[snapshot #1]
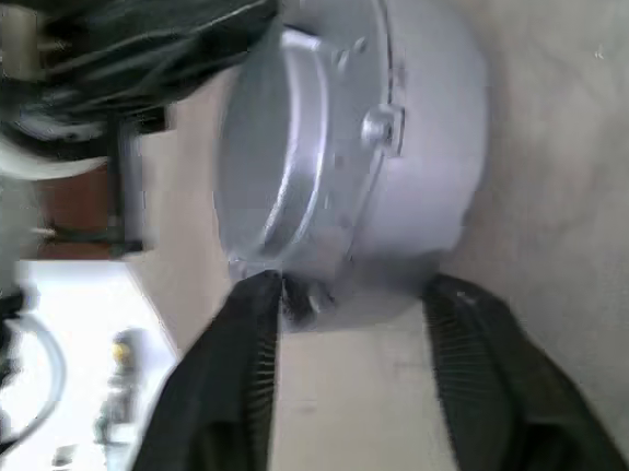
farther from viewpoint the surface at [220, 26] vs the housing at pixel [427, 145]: The surface at [220, 26]
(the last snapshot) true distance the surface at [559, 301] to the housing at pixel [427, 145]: 4.2 centimeters
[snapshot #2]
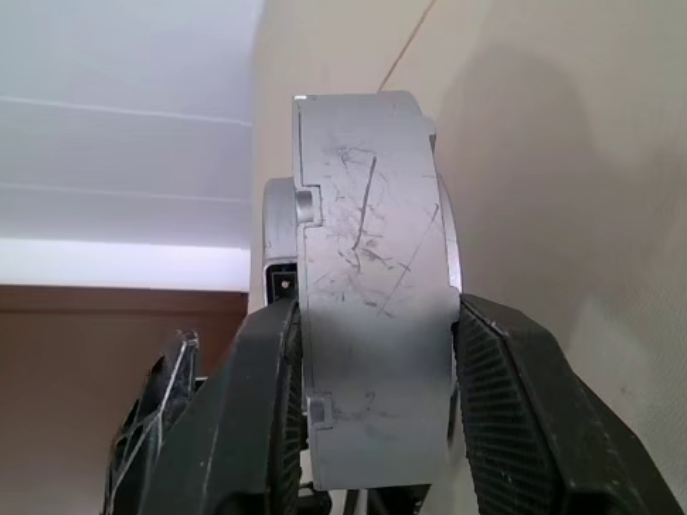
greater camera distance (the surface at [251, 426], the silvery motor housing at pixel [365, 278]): The silvery motor housing at pixel [365, 278]
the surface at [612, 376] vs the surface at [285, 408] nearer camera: The surface at [285, 408]
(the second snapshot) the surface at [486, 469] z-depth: 8.0 centimeters
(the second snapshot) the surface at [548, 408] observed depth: 6.7 centimeters
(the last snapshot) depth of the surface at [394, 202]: 9.7 centimeters
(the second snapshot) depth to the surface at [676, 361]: 11.1 centimeters
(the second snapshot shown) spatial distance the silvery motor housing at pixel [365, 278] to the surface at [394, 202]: 1.4 centimeters
